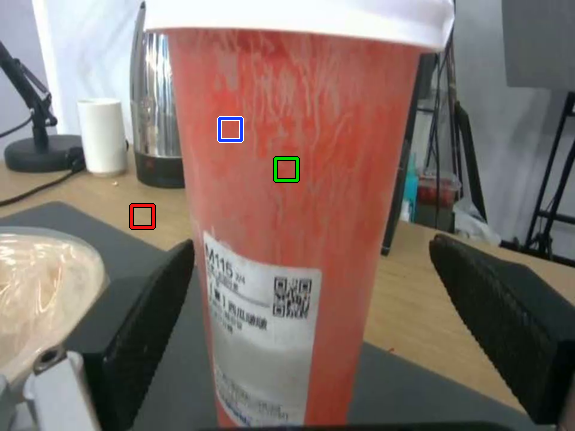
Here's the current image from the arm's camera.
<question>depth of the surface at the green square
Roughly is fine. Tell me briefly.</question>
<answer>7 centimetres.</answer>
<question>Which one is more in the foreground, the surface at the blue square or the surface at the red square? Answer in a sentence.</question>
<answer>Pretty sure it's the surface at the blue square.</answer>
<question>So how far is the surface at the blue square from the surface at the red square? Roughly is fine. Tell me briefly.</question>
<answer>About 40 centimetres, straight-line.</answer>
